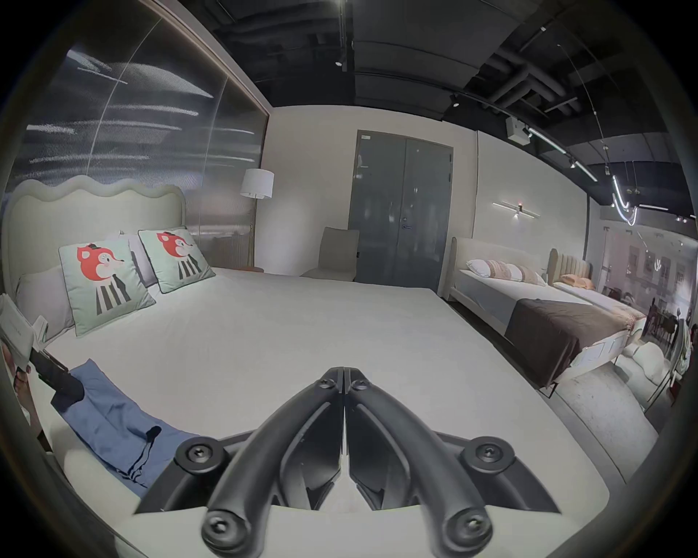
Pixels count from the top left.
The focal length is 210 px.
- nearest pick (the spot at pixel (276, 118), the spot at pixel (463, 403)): the spot at pixel (463, 403)
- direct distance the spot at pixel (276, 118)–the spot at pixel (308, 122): 0.54 metres
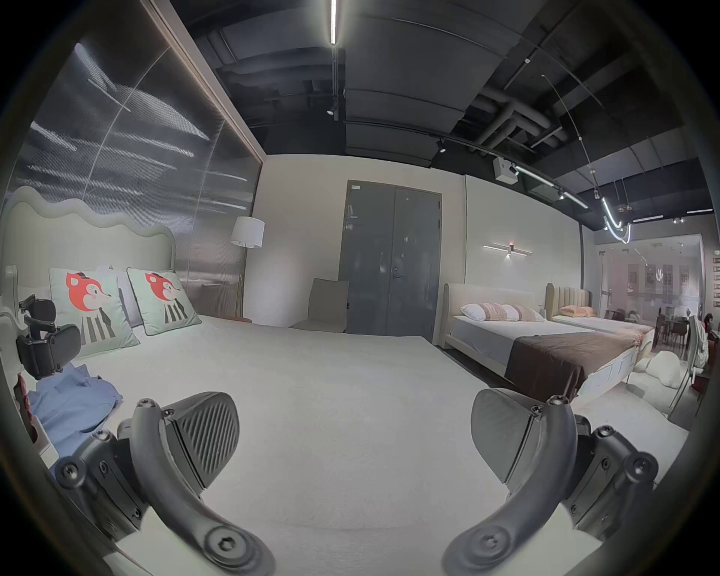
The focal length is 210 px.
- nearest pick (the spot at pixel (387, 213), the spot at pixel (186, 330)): the spot at pixel (186, 330)
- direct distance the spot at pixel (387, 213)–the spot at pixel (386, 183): 0.47 metres
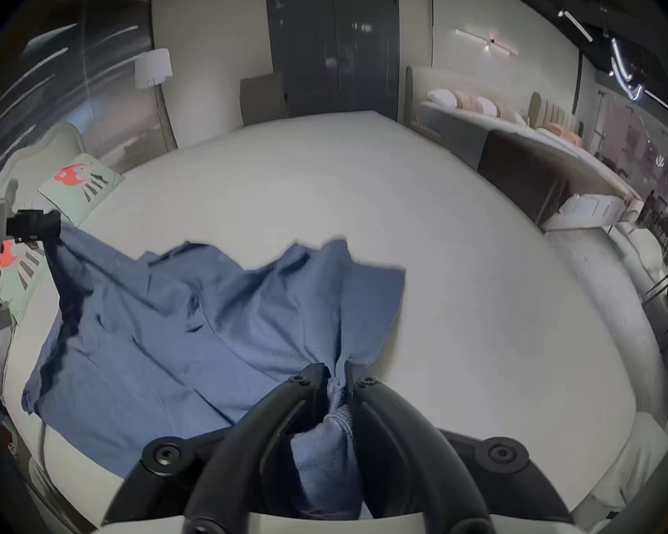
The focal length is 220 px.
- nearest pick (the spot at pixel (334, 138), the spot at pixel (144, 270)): the spot at pixel (144, 270)
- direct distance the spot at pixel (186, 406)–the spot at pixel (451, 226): 0.38 metres
